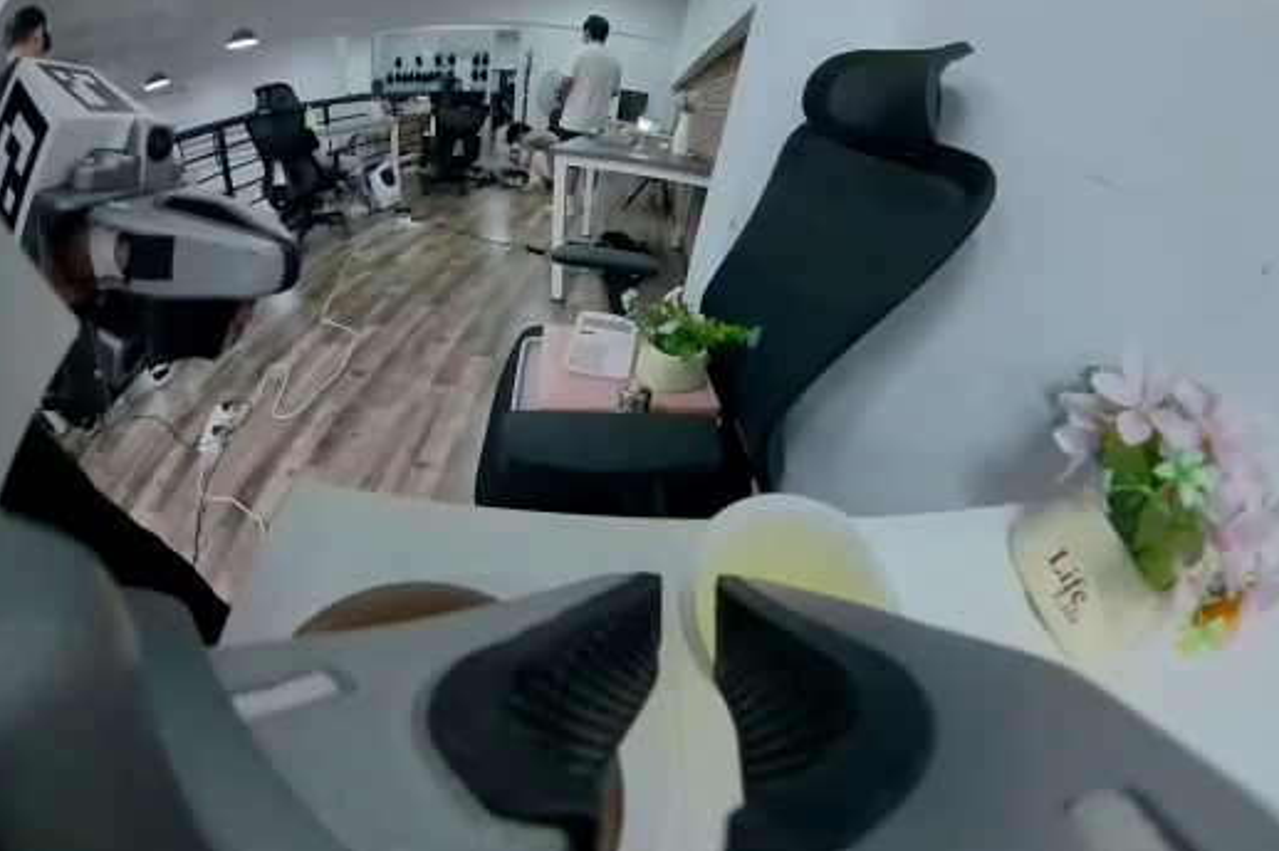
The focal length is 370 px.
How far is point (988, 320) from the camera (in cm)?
37.1
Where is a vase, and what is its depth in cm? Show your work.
Location: (669, 374)
Endpoints: (636, 364), (706, 377)
Apparent span = sqrt((706 - 636)**2 + (377 - 364)**2) = 71 px
Actual span ~ 12.9 cm
Depth = focal length * actual span / apparent span = 370 * 12.9 / 71 = 67.2 cm
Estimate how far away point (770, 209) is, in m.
0.673
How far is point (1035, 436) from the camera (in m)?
0.303
